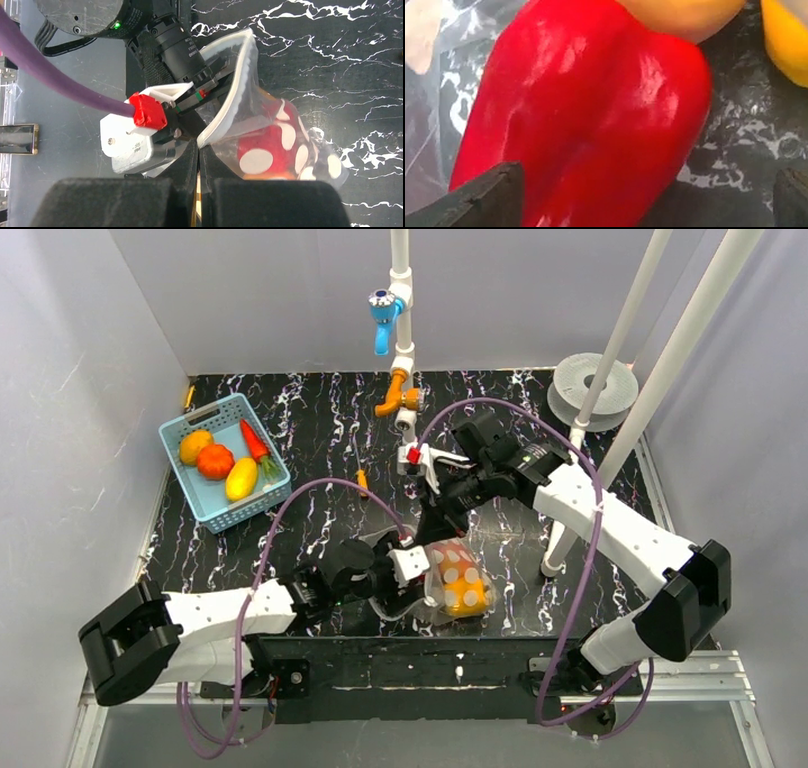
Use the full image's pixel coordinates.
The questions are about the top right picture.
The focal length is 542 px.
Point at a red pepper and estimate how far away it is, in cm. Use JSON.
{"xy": [585, 129], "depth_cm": 17.5}
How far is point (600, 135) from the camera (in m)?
0.176
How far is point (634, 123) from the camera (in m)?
0.177
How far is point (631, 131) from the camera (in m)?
0.177
